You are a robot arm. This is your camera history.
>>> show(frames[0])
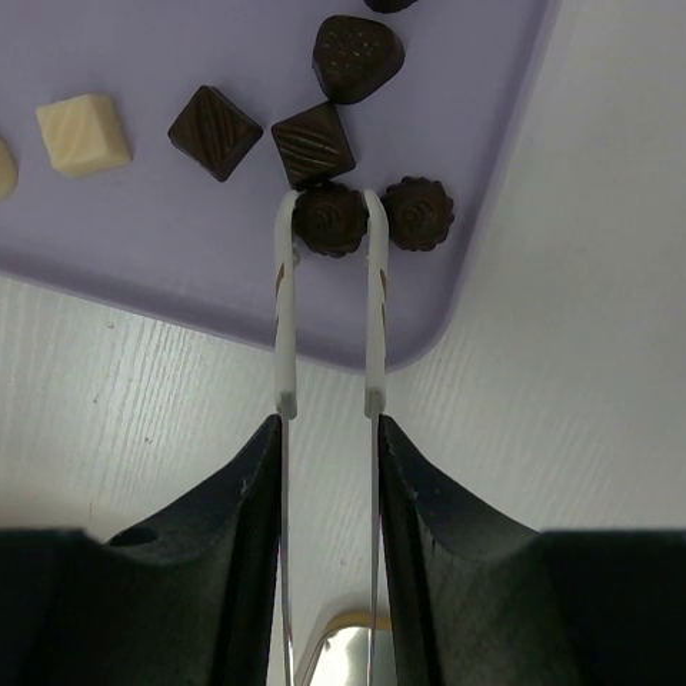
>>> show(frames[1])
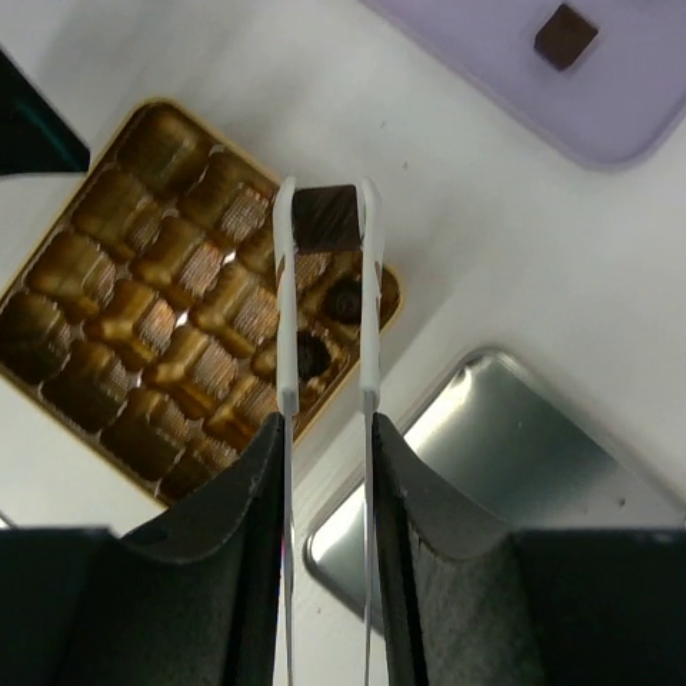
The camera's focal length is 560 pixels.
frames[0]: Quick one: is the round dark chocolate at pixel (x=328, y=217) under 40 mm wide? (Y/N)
Y.
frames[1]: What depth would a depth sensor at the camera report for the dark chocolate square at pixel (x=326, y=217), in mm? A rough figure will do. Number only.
193
